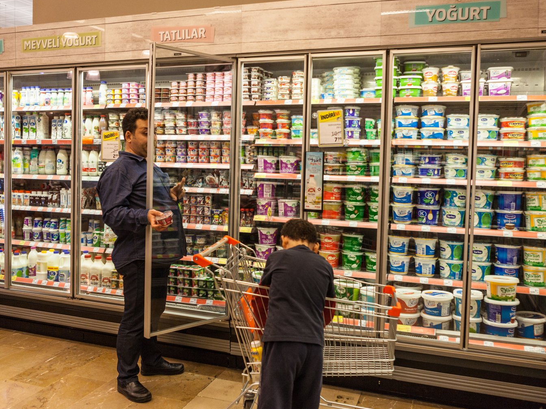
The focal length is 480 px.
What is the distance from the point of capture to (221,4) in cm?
435

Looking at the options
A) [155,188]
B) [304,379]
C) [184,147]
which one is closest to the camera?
[304,379]

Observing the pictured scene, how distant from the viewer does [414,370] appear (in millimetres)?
3412

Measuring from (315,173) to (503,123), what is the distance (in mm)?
1349

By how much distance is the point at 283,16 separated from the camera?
11.9 ft

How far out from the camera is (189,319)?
144 inches

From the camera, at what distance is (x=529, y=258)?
344cm

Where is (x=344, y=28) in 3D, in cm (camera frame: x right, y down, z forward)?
(51, -126, 350)

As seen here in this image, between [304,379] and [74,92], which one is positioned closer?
[304,379]

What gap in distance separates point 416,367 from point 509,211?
4.17 feet

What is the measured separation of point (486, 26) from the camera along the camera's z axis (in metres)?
3.25

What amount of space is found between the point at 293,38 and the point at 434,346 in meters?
2.43

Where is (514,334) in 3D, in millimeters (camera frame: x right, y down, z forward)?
(1696, 915, 3483)

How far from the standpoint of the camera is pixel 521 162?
3.47 meters

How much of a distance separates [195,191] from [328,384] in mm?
1806

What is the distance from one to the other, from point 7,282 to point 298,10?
12.0ft

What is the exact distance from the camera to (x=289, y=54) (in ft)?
12.1

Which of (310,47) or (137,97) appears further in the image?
(137,97)

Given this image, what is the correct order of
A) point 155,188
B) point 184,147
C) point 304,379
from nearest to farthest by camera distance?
point 304,379, point 155,188, point 184,147

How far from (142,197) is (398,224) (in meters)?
1.86

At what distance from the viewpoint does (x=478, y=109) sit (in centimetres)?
342

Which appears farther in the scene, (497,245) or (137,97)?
(137,97)

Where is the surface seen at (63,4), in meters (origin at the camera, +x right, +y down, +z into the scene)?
(-2.15, -2.05, 4.89)
